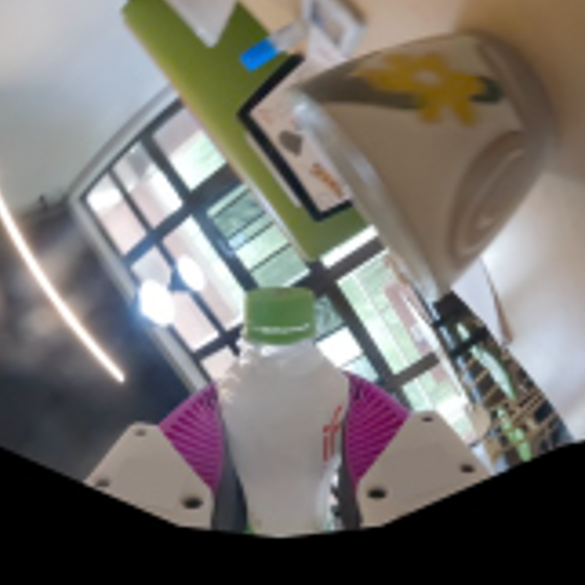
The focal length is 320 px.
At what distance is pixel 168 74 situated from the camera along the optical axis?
0.919 meters

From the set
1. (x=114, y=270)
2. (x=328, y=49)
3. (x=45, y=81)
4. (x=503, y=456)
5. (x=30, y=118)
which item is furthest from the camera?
(x=114, y=270)

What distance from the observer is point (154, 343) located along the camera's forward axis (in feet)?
10.836

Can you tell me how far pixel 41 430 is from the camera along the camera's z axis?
173.9 centimetres

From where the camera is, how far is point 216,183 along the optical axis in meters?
2.969

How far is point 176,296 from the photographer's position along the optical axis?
343.4 cm

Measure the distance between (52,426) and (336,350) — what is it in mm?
2875

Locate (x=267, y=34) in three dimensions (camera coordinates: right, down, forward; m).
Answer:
(-0.082, -0.896, 0.842)

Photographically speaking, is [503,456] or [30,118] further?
[503,456]

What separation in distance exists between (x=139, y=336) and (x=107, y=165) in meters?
1.925

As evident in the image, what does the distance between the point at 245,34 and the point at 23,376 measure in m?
2.769

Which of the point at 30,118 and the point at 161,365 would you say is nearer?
the point at 30,118

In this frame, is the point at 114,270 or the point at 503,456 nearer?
the point at 503,456

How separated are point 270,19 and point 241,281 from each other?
298.2cm

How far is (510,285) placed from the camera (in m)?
0.248

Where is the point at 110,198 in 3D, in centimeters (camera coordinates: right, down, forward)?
(-210.1, -103.3, 312.7)

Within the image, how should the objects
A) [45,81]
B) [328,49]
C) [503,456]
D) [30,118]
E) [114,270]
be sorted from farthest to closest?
[114,270] > [503,456] > [30,118] > [45,81] > [328,49]

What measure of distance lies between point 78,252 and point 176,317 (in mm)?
1362

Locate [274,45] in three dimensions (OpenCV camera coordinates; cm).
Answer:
(-2.0, -29.8, 30.1)

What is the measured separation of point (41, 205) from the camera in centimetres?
243.9

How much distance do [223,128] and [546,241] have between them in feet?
3.589

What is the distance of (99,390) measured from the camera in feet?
8.011

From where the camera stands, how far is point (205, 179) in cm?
296.8
